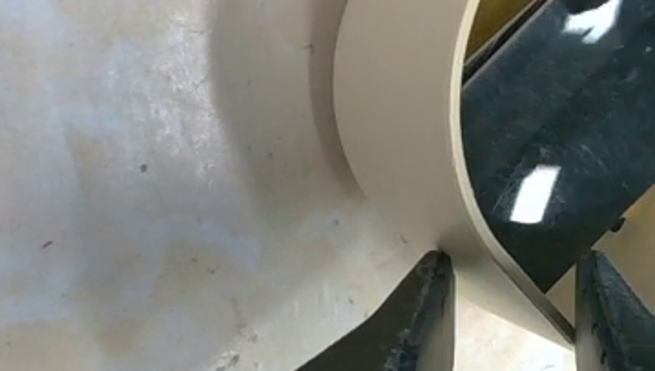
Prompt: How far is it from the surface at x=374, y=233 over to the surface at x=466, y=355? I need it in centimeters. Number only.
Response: 4.2

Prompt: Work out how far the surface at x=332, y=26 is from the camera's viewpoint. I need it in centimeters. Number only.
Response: 15.4

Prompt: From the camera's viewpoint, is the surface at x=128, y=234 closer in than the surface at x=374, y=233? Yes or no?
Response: yes

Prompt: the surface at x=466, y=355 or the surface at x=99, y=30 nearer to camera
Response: surface at x=99, y=30

